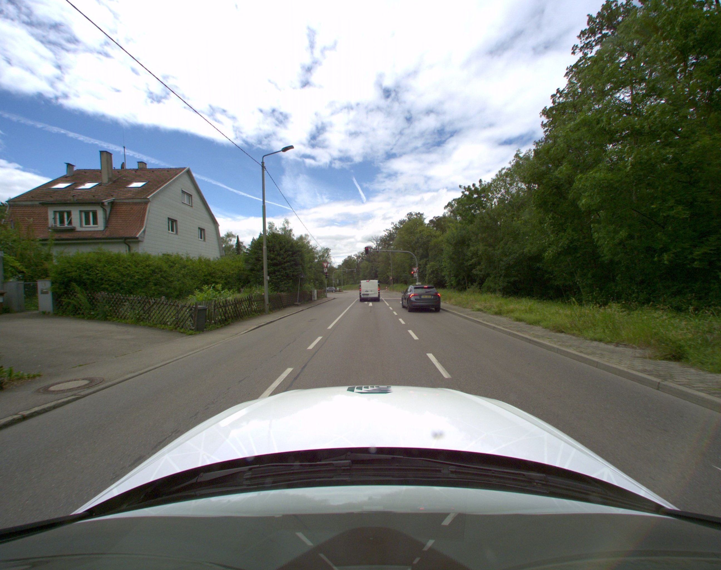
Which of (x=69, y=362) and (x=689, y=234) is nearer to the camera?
(x=69, y=362)

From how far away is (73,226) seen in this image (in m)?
20.9

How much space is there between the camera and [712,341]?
4384mm

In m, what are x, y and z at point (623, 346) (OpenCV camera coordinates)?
(5.49, 1.33, 5.75)

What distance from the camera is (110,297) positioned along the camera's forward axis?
34.3 ft

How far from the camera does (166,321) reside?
966cm

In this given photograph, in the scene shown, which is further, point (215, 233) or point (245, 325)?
point (215, 233)

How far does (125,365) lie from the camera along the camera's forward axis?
5.73 m

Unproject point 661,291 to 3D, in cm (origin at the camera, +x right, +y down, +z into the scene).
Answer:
(1192, 32, 1087)

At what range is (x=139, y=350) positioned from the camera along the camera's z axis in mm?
7121

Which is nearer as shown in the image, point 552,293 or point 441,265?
point 552,293

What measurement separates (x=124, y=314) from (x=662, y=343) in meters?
15.6

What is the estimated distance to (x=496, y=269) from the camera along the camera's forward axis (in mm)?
22342

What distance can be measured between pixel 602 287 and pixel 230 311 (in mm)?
18419

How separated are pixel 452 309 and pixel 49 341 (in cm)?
1530

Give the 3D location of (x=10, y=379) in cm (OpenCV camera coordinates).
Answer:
(-591, 158, 449)

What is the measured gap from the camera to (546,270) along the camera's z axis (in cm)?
2063

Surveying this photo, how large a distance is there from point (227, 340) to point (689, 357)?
34.4ft

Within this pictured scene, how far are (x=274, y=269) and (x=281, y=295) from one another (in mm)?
2433

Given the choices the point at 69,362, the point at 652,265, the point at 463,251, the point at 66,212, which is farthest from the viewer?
the point at 463,251

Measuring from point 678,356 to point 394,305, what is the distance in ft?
53.2

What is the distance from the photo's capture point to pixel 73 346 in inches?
275

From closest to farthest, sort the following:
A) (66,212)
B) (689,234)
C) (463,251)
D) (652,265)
(689,234) → (652,265) → (66,212) → (463,251)
